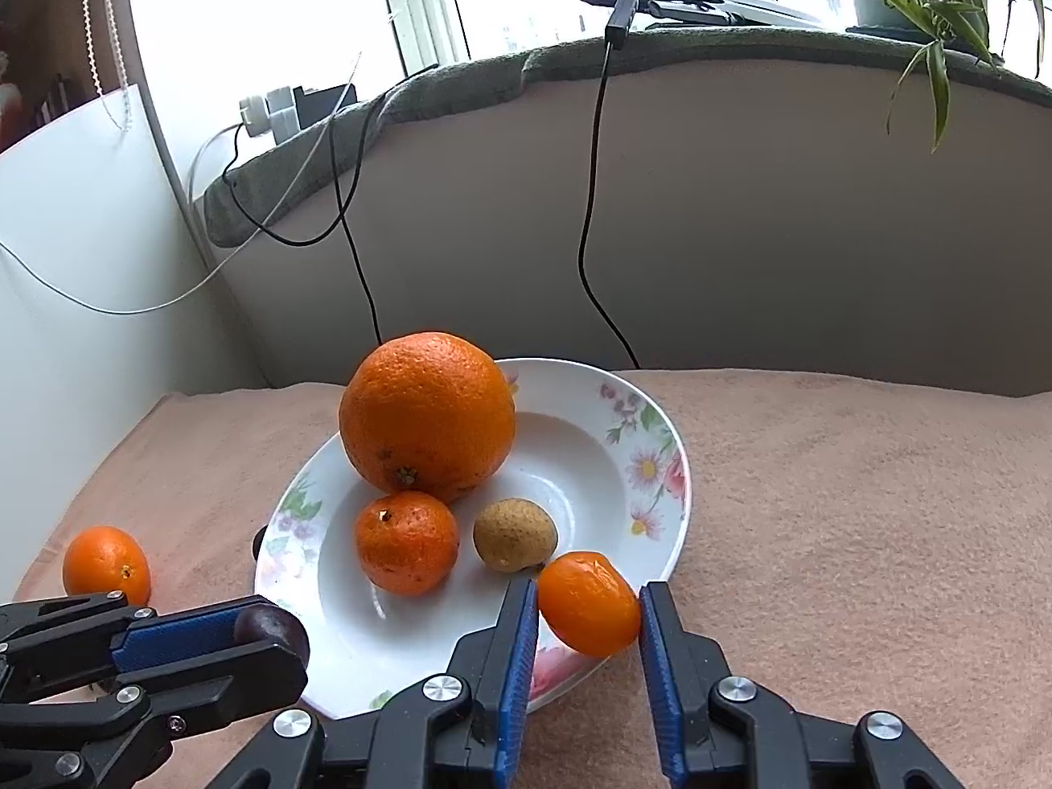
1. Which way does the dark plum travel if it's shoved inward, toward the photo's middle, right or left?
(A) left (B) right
B
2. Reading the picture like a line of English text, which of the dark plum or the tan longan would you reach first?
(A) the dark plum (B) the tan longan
A
